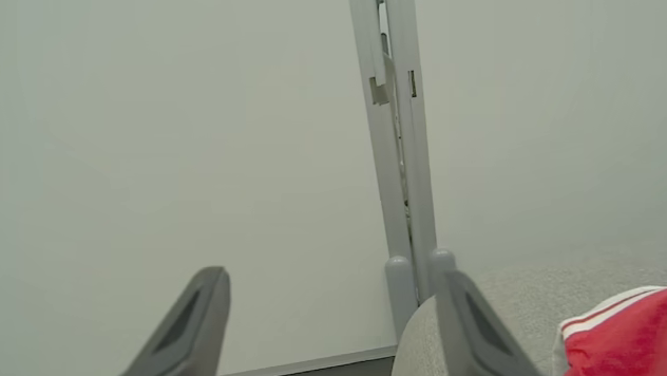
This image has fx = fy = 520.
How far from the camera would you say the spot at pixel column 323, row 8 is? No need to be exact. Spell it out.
twenty-seven inches
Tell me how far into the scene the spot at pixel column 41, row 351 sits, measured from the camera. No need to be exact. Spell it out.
thirty-two inches
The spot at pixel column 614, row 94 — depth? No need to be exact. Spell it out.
twenty-nine inches
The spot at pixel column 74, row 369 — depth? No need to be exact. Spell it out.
thirty-two inches
